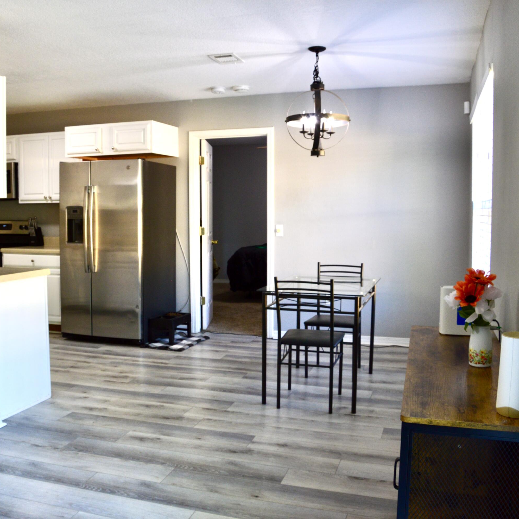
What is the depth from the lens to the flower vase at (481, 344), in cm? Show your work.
Edge pixels: (480, 326), (480, 367)
Real span parallel to the image plane ≈ 13.6 cm
Span in pixels = 367 - 326 = 41 px
Focal length ≈ 590 px
Distance = focal length · real span / span in pixels = 590 · 13.6 / 41 = 195.7 cm
